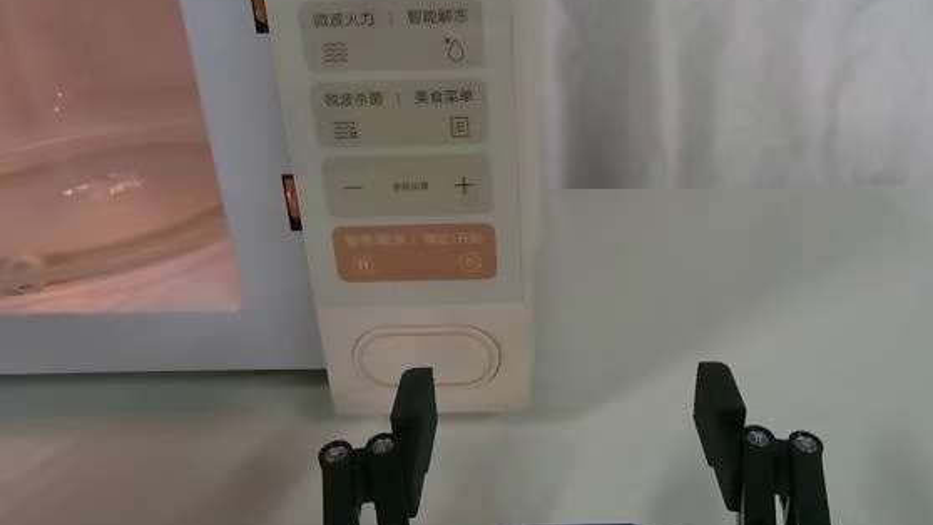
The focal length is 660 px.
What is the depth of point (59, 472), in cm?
25.9
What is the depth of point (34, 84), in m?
0.49
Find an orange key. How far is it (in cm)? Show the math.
Location: (415, 251)
Edges: (335, 255), (495, 250)
Apparent size = sqrt((495 - 335)**2 + (255 - 250)**2) = 160 px
True size ~ 5.9 cm
Depth = focal length * true size / apparent size = 660 * 5.9 / 160 = 24.3 cm
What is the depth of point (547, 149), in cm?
59.4
